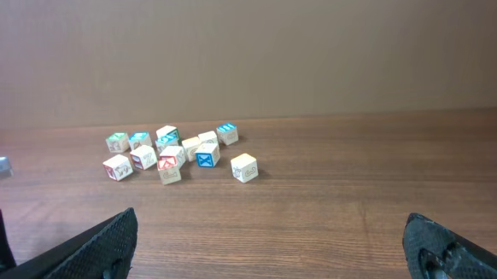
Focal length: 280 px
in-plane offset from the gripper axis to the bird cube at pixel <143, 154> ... 0.221 metres left, 0.173 metres down
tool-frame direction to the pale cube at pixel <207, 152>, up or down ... down
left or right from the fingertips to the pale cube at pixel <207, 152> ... left
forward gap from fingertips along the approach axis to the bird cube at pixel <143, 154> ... 0.335 metres
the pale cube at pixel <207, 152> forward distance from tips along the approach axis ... 0.324 metres
